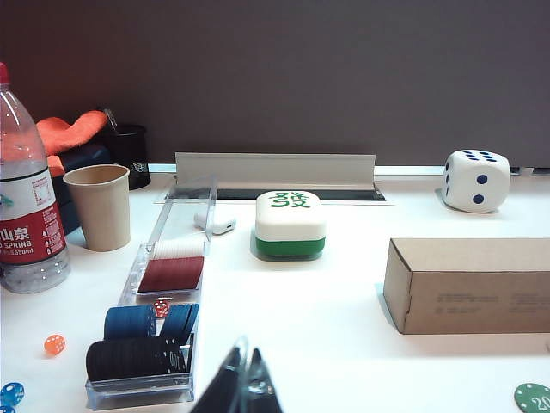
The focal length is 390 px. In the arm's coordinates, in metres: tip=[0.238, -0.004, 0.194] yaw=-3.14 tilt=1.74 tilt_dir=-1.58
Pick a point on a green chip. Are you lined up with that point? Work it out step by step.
Green chip: at (534, 397)
Going straight down, the gripper lands: below the image
Gap right in the image ≈ 0.196 m
Gap up in the image ≈ 0.156 m
Image right, in the arm's axes = (cos(yaw), sin(yaw)) = (cos(-3.14), sin(-3.14)) = (-1.000, -0.002)
Image up, in the arm's axes = (-sin(yaw), cos(yaw)) = (0.002, -1.000)
Move = gap right * image right + gap up * image up = 0.196 * (-1.000, -0.002) + 0.156 * (0.002, -1.000) = (-0.196, -0.156) m
Target = tip + move = (0.238, -0.004) + (-0.196, -0.156) = (0.042, -0.160) m
Distance to move = sqrt((-0.196)^2 + (-0.156)^2) = 0.251 m
Lined up (within 0.02 m)? 0.251 >= 0.02, so no
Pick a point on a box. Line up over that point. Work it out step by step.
Box: at (473, 288)
Going straight down, the gripper lands: below the image
Gap right in the image ≈ 0.172 m
Gap up in the image ≈ 0.226 m
Image right, in the arm's axes = (cos(yaw), sin(yaw)) = (cos(-3.14), sin(-3.14)) = (-1.000, -0.002)
Image up, in the arm's axes = (-sin(yaw), cos(yaw)) = (0.002, -1.000)
Move = gap right * image right + gap up * image up = 0.172 * (-1.000, -0.002) + 0.226 * (0.002, -1.000) = (-0.172, -0.226) m
Target = tip + move = (0.238, -0.004) + (-0.172, -0.226) = (0.066, -0.230) m
Distance to move = sqrt((-0.172)^2 + (-0.226)^2) = 0.284 m
Lined up before the move (within 0.02 m)? 0.284 >= 0.02, so no
